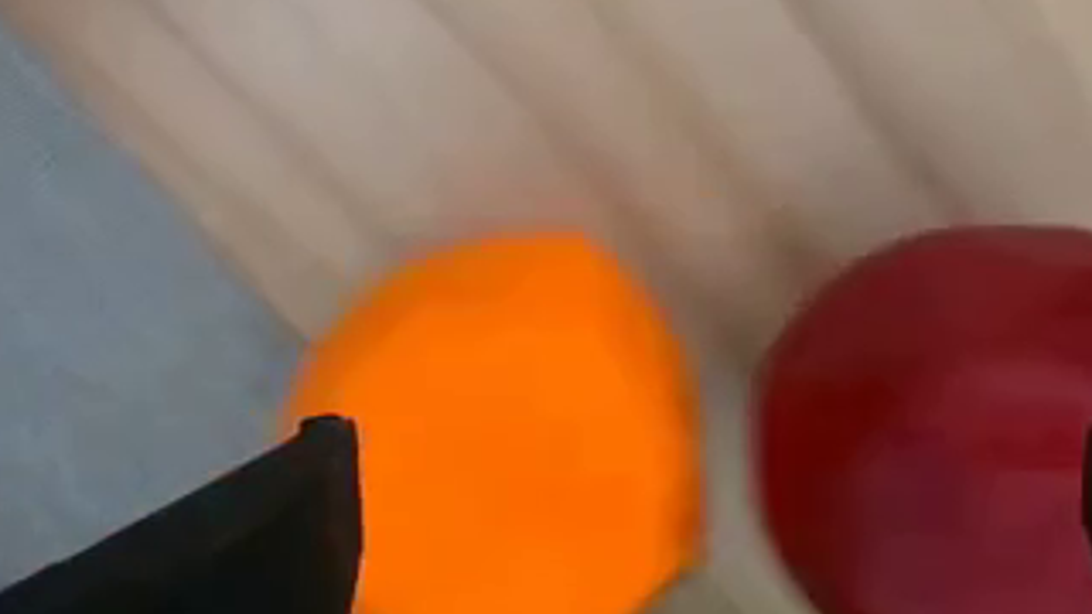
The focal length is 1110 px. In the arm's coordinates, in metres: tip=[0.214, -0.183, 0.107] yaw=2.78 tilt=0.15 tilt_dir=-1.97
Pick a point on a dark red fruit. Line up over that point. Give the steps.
Dark red fruit: at (1004, 455)
Where the gripper would land: (688, 246)
Gap right in the picture ≈ 0.043 m
Gap up in the picture ≈ -0.017 m
Picture right, in the arm's axes = (cos(yaw), sin(yaw)) = (cos(2.78), sin(2.78)) = (-0.935, 0.354)
Picture up, in the arm's axes = (-sin(yaw), cos(yaw)) = (-0.354, -0.935)
Move = gap right × picture right + gap up × picture up = 0.043 × (-0.935, 0.354) + (-0.017) × (-0.354, -0.935) = (-0.034, 0.031) m
Goal = tip + move = (0.214, -0.183) + (-0.034, 0.031) = (0.180, -0.152) m
Distance to move = √((-0.034)² + 0.031²) = 0.046 m
Lined up before the move (within 0.02 m)? 0.046 ≥ 0.02, so no
